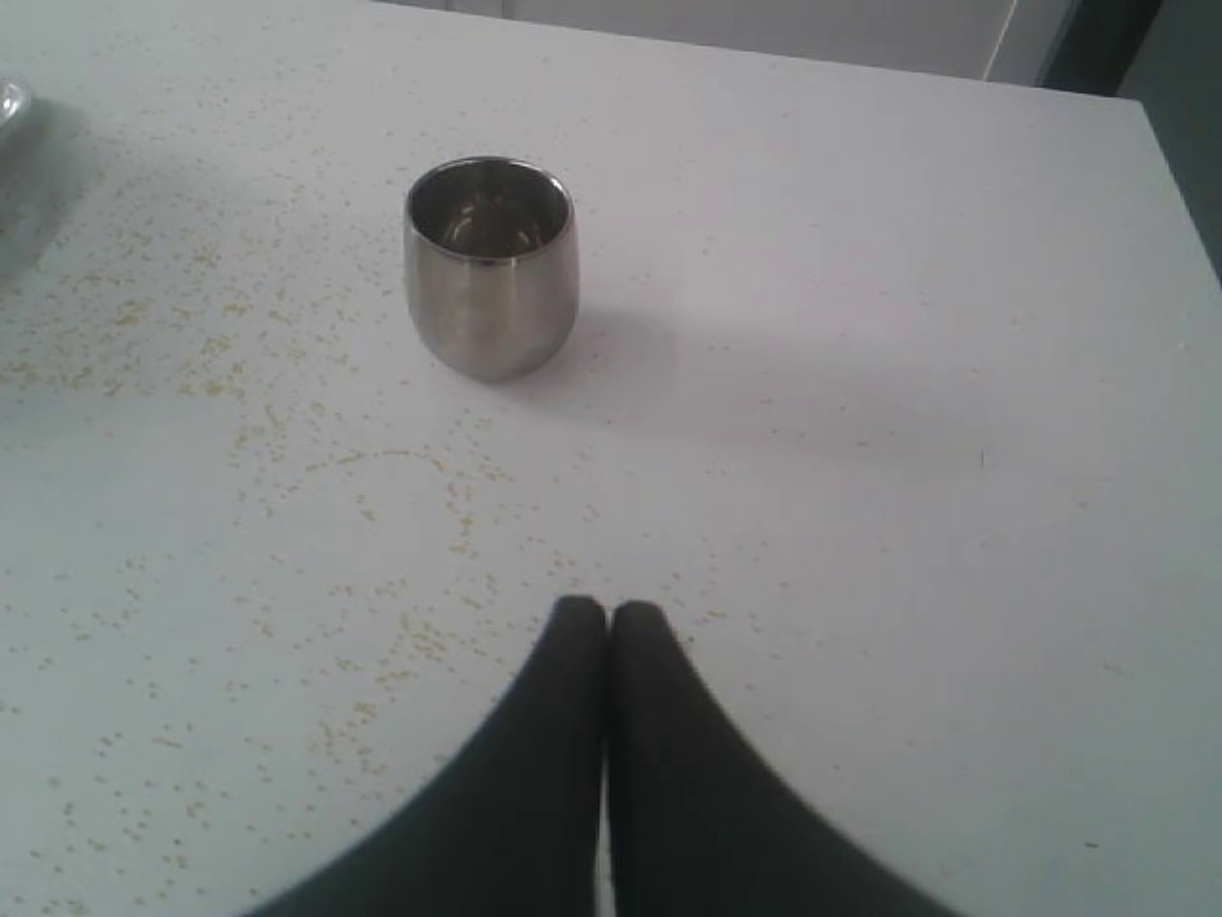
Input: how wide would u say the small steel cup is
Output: 70 mm
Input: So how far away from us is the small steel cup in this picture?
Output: 416 mm
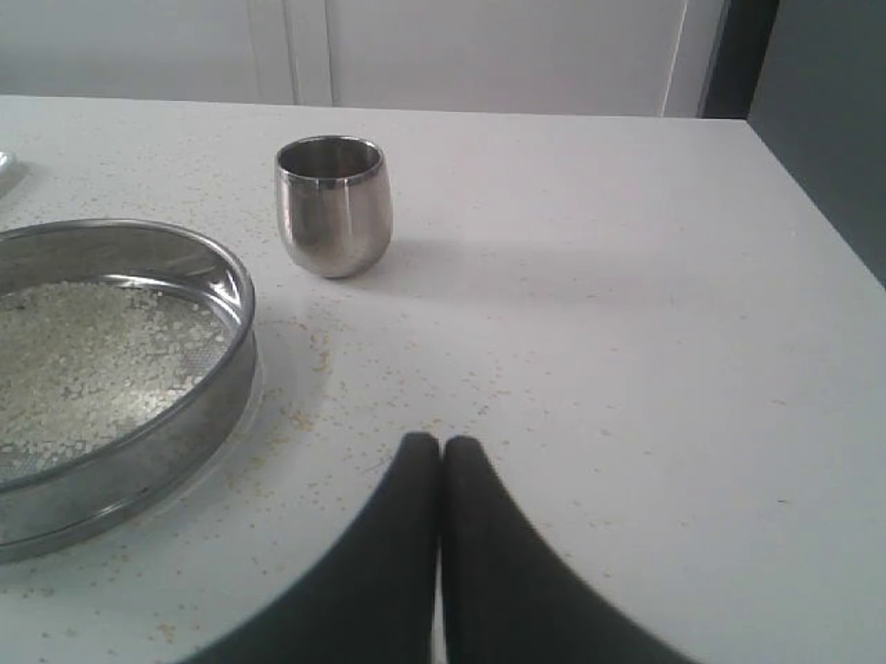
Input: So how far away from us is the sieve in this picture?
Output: 424 mm
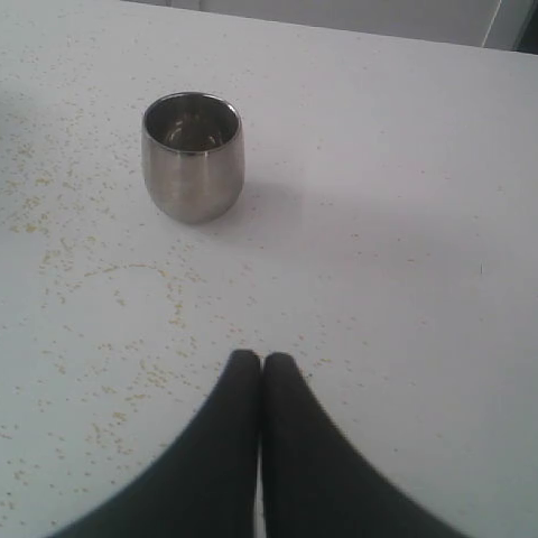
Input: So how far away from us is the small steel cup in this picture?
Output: 417 mm
